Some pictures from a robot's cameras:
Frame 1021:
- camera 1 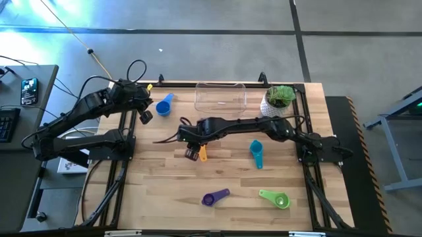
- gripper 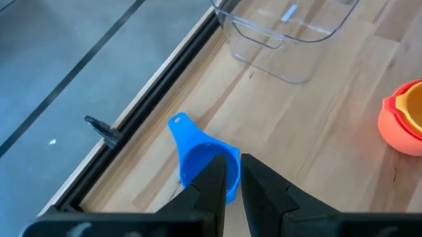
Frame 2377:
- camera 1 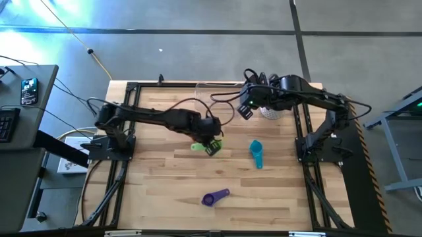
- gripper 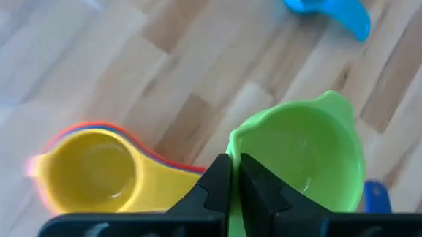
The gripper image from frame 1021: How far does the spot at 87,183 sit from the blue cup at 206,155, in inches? Just about 7.4 inches.
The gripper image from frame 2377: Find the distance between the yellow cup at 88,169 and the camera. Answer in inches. Depth: 8.1 inches.
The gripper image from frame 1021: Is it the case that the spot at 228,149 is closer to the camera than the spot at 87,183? yep
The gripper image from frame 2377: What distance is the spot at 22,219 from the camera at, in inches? About 9.0 inches from the camera.
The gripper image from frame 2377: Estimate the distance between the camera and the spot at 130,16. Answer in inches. Somewhere near 10.0 inches.
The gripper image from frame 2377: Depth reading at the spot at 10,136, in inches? I'd estimate 9.1 inches.
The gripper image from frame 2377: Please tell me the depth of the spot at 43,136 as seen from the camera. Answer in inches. About 9.3 inches from the camera.
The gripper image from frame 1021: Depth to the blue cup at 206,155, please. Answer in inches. The blue cup at 206,155 sits about 12.4 inches away.
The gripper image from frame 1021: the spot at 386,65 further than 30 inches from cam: nope
